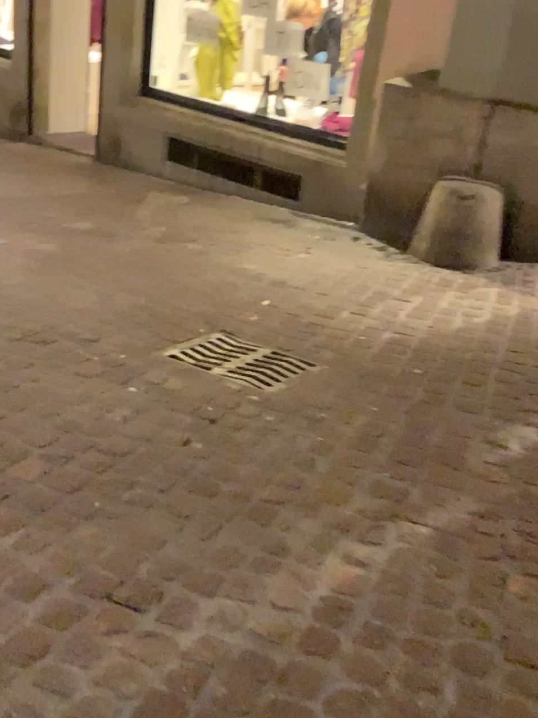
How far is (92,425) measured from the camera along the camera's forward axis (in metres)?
2.71

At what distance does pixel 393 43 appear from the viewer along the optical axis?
16.1 ft

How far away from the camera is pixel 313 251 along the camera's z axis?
15.5 feet

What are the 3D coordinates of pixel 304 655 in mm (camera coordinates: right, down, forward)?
(72, 600, 1843)

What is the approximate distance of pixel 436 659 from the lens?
187cm

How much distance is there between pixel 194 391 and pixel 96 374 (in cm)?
34

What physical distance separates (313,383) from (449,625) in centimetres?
129

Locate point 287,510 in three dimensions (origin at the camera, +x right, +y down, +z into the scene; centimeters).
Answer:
(5, 39, 236)

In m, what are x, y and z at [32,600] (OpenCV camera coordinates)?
(-0.50, 0.51, 1.93)

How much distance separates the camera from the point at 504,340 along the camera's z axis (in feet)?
11.9

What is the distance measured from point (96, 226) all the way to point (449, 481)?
289 centimetres

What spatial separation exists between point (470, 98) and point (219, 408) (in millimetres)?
2561

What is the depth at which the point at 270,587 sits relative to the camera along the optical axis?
6.71 ft

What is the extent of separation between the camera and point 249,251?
182 inches

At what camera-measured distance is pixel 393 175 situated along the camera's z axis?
4952 millimetres

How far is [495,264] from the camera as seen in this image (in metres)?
4.56
